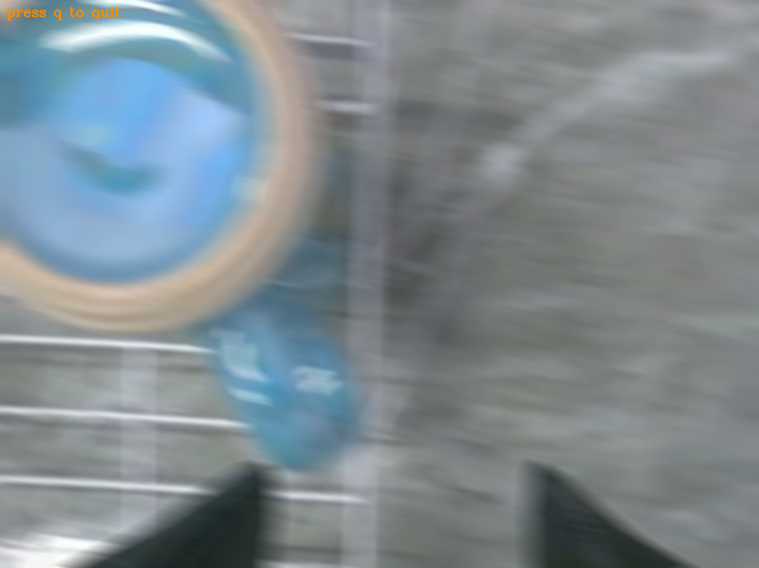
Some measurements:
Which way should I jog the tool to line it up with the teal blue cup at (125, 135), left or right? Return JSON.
{"answer": "left"}

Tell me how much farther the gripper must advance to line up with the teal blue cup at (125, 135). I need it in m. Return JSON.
{"answer_m": 0.058}

